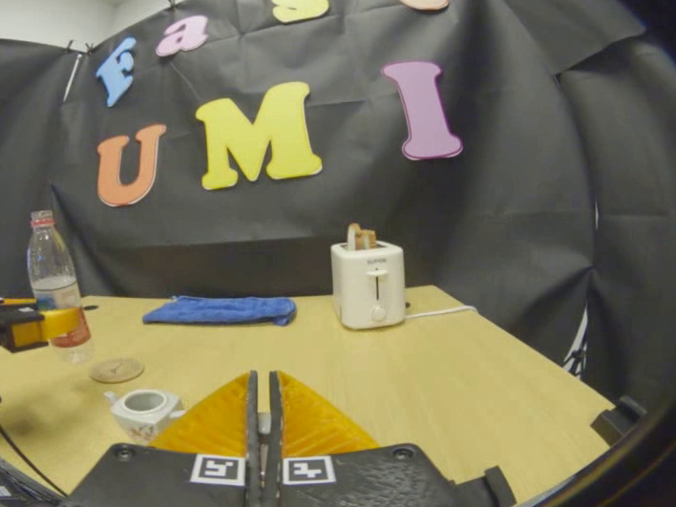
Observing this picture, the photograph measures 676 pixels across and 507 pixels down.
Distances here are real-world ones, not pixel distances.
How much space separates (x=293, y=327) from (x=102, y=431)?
42.6 centimetres

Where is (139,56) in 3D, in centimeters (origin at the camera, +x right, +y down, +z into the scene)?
(-77.0, -95.3, 80.9)

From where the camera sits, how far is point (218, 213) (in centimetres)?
79.4

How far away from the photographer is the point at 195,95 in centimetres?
78.8

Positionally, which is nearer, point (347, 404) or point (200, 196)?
point (347, 404)

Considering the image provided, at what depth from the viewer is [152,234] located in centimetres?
81.1

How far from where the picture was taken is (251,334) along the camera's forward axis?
561 millimetres

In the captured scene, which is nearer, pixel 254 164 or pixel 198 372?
pixel 198 372

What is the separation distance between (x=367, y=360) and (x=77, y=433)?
41.0cm

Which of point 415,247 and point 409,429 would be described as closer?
point 409,429

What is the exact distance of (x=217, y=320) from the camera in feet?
2.004

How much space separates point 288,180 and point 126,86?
0.886 meters

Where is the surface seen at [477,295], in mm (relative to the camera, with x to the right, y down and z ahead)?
(374, 125, 735)

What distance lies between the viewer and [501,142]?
2.122ft

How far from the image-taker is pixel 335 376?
39.3cm

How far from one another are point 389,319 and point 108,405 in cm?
48.9

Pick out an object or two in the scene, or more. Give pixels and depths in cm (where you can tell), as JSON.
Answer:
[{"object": "round coaster", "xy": [116, 369], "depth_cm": 34.8}, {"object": "blue cloth", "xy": [221, 309], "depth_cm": 65.2}, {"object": "white toaster", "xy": [369, 285], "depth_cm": 54.7}, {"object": "small white teapot", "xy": [144, 411]}, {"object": "wooden table", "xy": [418, 374], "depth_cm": 37.9}, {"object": "bottle", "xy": [52, 270]}]

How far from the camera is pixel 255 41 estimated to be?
74.7 centimetres
